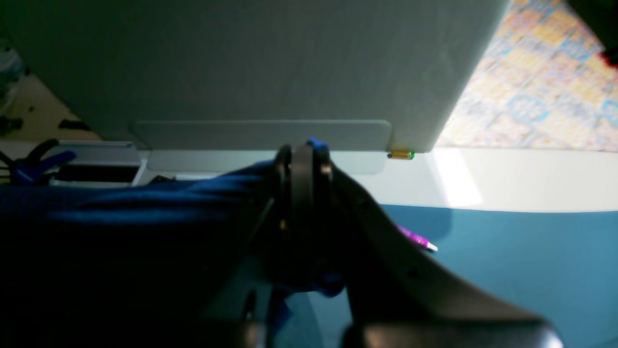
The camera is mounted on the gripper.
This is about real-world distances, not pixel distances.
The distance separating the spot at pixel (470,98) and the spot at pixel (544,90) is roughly 8in.
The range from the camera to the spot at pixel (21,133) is 27in.
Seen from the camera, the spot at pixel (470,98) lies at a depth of 27in.
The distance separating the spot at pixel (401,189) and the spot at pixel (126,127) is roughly 23in.
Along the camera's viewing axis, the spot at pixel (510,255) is 18in out.
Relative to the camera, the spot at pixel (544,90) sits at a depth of 27in.
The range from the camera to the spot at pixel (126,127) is 22in.
